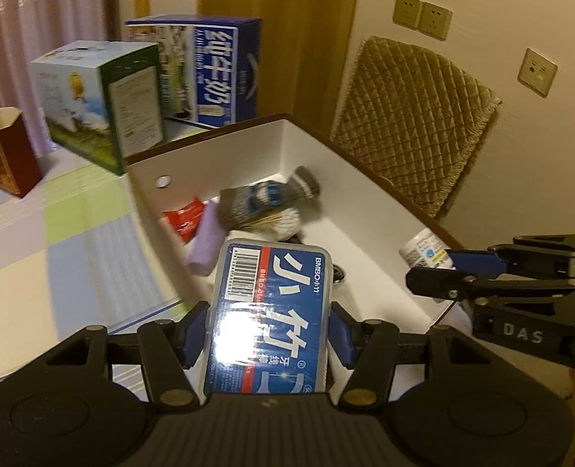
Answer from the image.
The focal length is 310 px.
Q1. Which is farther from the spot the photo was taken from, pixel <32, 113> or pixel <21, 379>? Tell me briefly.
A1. The more distant is pixel <32, 113>.

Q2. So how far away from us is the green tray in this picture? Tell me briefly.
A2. I can't find the green tray in this picture.

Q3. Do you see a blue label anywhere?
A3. Yes

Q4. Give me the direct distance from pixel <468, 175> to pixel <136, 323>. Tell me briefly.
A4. Roughly 824 mm.

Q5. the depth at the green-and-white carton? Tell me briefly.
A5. The depth is 369 mm.

